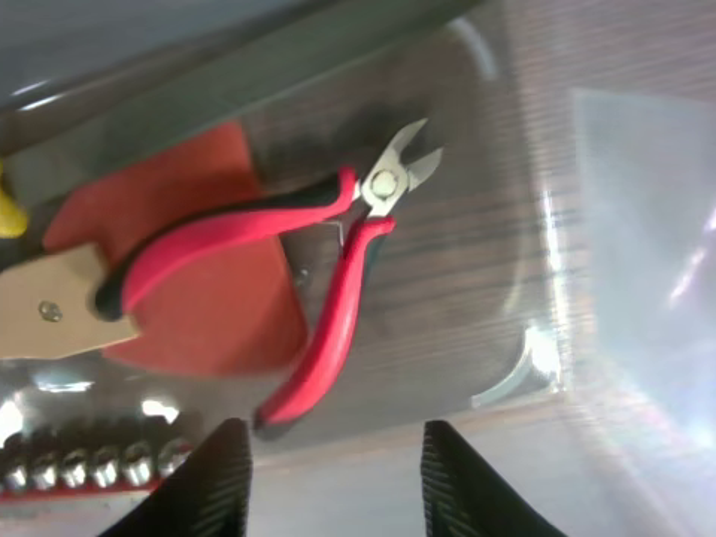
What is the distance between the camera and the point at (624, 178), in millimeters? It's 160 mm away.
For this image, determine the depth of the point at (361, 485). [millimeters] Roughly 215 mm from the viewpoint.
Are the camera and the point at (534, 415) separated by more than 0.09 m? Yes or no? yes
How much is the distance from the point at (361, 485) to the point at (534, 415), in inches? Around 3.2 in, point to point.
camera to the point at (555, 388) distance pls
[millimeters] Roughly 196 mm from the viewpoint.
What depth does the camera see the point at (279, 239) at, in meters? 0.161 m.
